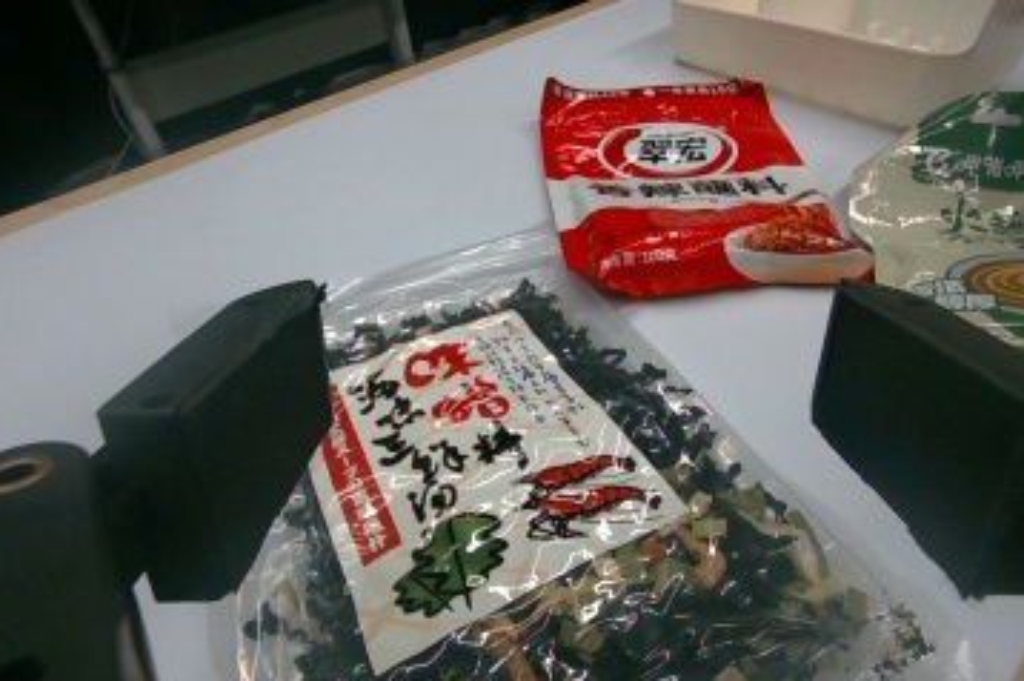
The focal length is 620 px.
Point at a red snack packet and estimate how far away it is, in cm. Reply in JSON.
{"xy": [693, 213], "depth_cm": 31.8}
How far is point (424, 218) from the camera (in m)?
0.36
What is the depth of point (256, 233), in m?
0.36
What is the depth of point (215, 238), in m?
0.36
